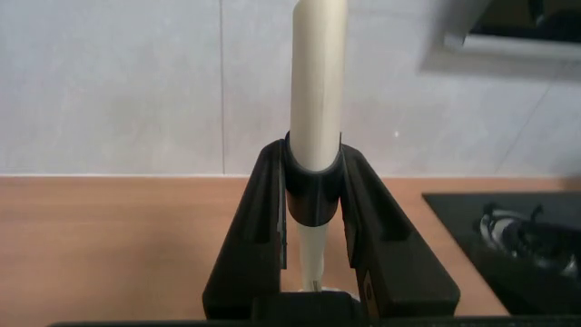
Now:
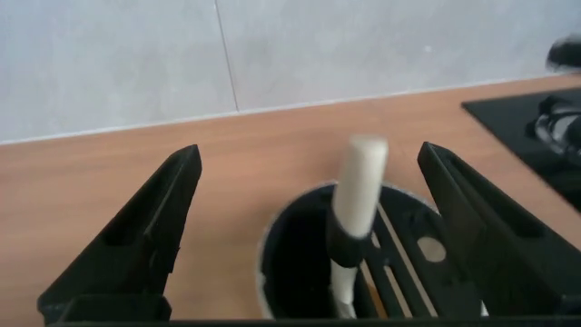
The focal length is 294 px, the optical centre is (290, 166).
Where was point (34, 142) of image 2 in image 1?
[14, 178]
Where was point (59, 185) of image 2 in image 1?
[35, 231]
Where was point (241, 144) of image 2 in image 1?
[224, 210]
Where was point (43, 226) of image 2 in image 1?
[11, 276]
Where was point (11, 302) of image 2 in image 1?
out of view
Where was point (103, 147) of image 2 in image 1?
[86, 194]
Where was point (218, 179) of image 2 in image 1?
[198, 244]
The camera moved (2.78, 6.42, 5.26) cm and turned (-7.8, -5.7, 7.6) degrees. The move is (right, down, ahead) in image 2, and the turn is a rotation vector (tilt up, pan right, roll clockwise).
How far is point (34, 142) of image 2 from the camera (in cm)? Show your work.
Same point in image 1: (14, 178)
Lens distortion: too large to triangulate
Estimated depth ≈ 60.7 cm
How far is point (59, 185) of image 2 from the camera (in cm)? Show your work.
Same point in image 1: (35, 231)
Lens distortion: too large to triangulate
Estimated depth ≈ 51.5 cm
